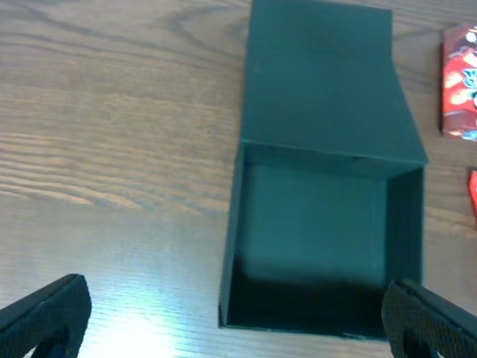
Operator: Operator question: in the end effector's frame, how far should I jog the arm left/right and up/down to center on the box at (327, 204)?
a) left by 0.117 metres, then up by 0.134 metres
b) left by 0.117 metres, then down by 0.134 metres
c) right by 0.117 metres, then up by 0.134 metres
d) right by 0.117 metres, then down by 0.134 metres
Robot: d)
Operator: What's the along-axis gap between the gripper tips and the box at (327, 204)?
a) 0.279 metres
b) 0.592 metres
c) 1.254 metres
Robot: a)
